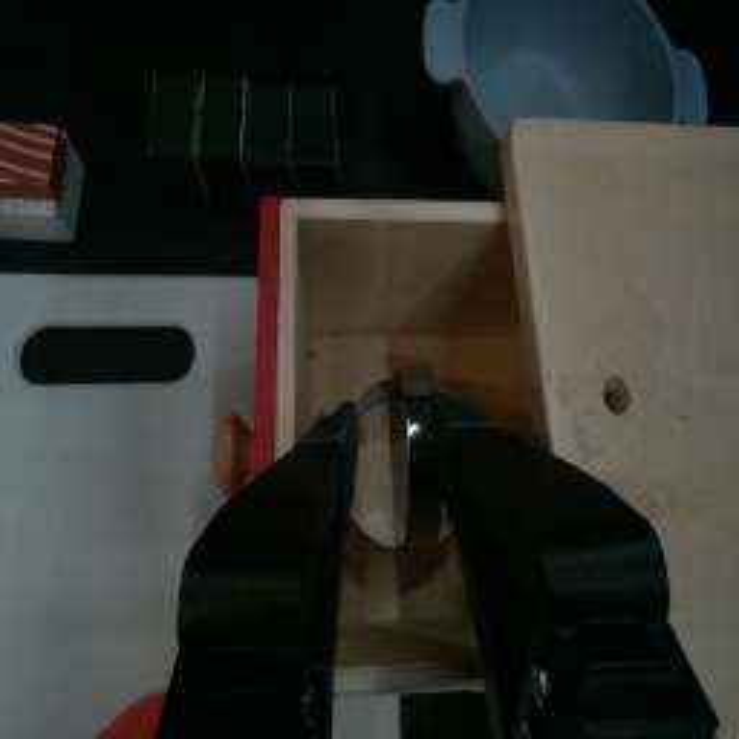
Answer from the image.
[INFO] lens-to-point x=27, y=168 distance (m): 0.246
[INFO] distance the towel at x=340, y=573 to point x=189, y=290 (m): no towel visible
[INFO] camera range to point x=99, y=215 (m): 0.271
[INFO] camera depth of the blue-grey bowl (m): 0.304
